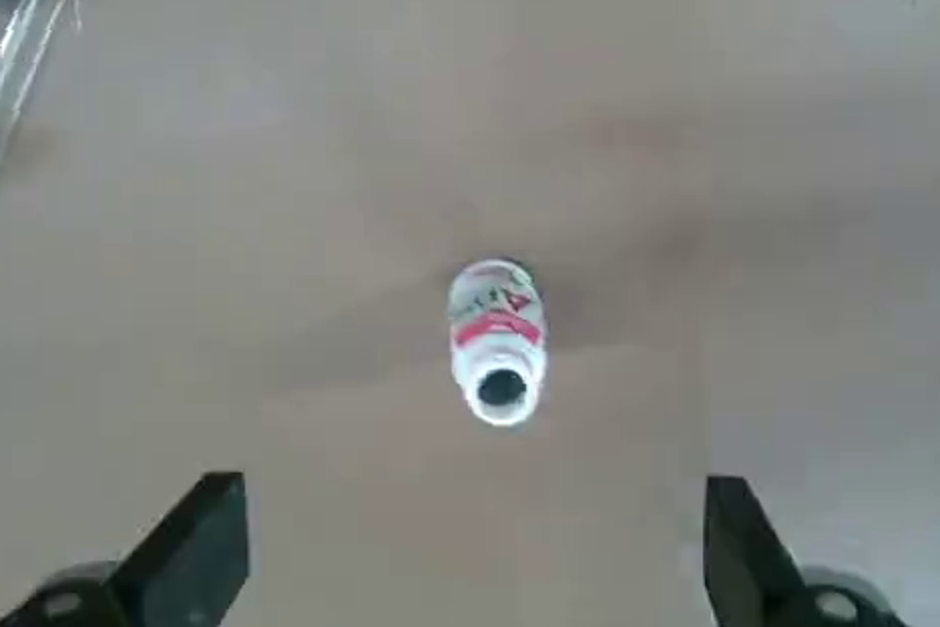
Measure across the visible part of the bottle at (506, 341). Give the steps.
Physical size: about 5.8 cm
Edges: (451, 346), (547, 339)
Size in the image = sqrt((547 - 451)^2 + (346 - 339)^2) = 96 px
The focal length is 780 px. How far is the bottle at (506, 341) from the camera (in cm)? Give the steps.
Distance = focal length * physical size / size in the image = 780 * 5.8 / 96 = 47.1 cm
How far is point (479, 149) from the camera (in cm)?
58.8
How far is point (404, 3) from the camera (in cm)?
56.6
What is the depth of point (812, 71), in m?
0.592
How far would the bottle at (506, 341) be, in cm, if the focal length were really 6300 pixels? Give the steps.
Distance = focal length * physical size / size in the image = 6300 * 5.8 / 96 = 380.6 cm
